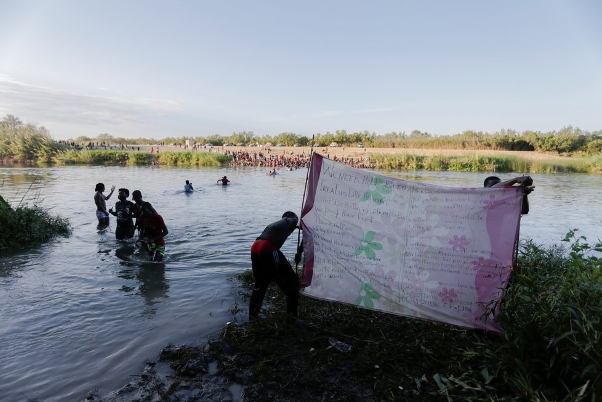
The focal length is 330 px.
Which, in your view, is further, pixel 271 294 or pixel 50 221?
pixel 50 221

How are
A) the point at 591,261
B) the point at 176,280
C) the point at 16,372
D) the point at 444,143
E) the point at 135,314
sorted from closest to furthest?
the point at 591,261
the point at 16,372
the point at 135,314
the point at 176,280
the point at 444,143

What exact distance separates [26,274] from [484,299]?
8.76 metres

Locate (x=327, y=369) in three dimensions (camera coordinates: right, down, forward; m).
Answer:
(0.30, 1.86, 3.69)

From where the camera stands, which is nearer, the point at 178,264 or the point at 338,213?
the point at 338,213

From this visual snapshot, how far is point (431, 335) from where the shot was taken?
420cm

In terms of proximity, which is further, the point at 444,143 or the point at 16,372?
the point at 444,143

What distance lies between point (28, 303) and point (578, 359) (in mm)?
7759

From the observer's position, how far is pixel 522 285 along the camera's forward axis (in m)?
4.11

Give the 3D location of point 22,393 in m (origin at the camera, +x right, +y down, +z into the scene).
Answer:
(-3.08, 2.12, 3.68)

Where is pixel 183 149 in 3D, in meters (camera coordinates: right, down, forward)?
(-21.37, -9.37, 60.75)

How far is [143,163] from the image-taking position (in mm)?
45969

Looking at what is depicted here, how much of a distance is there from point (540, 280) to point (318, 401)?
12.7ft

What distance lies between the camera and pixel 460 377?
3.23 meters

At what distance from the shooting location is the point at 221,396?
344cm

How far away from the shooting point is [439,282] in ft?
13.7

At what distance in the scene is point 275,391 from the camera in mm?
3451

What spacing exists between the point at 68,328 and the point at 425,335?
5210 mm

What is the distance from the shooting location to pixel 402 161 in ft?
145

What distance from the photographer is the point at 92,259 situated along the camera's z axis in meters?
8.35

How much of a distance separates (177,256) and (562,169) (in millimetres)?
44825

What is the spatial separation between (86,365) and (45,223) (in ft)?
25.5

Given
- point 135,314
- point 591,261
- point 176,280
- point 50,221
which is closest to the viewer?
point 591,261
